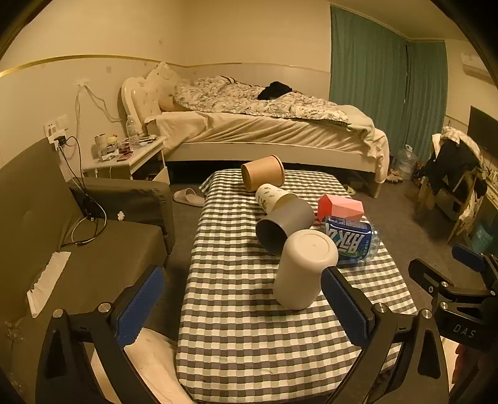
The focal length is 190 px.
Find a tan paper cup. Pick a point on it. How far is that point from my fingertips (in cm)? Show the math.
Where the fingertips would meet: at (241, 262), depth ≈ 13.1 cm
Tan paper cup: at (267, 170), depth ≈ 45.2 cm
Forward = object depth - fingertip depth = 45.2 - 13.1 = 32.1 cm
Right of the fingertips ≈ 6.1 cm
Down from the fingertips ≈ -13.7 cm
Straight-line distance = √(forward² + right² + down²) = √(32.1² + 6.1² + (-13.7)²) = 35.4 cm
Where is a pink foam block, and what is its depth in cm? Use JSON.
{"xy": [331, 205], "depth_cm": 35.5}
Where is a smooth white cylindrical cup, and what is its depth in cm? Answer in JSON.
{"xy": [308, 251], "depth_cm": 20.3}
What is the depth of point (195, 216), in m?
1.192
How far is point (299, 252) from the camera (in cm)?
20.2
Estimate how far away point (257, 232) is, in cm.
33.3
